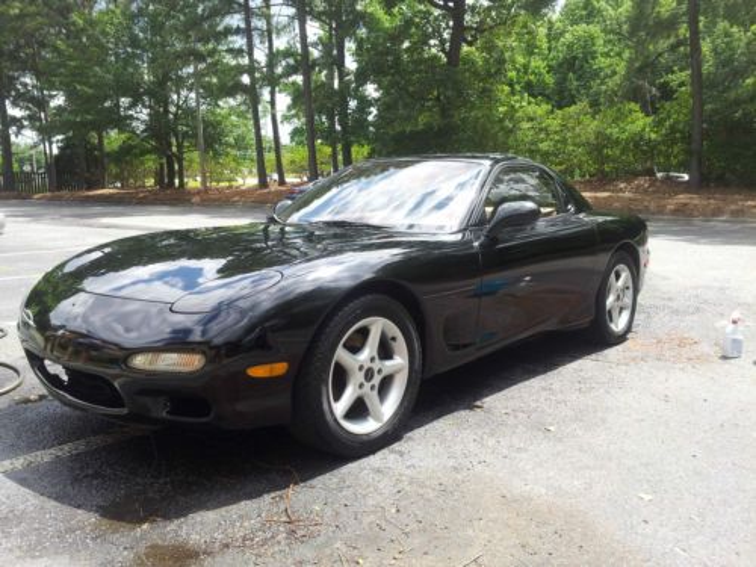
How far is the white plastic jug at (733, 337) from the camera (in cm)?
477.7
